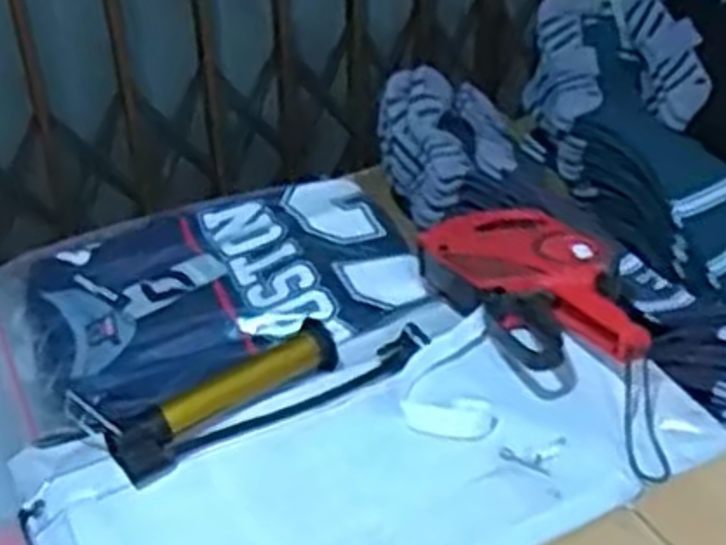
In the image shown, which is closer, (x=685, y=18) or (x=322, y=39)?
(x=685, y=18)

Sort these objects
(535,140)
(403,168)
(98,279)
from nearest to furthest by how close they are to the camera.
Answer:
(98,279) < (403,168) < (535,140)

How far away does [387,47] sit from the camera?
6.956ft

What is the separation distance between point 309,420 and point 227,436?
62 millimetres

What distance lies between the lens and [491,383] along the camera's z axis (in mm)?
853

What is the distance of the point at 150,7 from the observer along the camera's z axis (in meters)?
1.90

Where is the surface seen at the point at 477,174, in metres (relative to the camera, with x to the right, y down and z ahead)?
(0.108, -0.092, 1.062)

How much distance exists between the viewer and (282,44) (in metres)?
2.05

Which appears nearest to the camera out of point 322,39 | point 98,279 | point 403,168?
point 98,279

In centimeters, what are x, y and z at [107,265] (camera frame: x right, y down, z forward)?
(-24.1, -0.6, 103.9)

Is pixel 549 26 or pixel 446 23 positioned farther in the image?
pixel 446 23

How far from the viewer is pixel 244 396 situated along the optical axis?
83.5 cm

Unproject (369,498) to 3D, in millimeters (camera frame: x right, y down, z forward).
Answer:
(5, 158, 783)

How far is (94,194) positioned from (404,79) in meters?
1.02

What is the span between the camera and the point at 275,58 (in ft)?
6.75

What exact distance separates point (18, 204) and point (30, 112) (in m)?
0.17

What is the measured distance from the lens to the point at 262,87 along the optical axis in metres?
2.08

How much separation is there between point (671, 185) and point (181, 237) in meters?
0.46

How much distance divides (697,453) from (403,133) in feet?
1.51

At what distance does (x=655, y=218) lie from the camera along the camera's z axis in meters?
1.05

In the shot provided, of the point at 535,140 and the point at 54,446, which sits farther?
the point at 535,140

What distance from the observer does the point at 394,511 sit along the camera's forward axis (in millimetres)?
776

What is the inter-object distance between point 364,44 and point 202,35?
0.32 metres
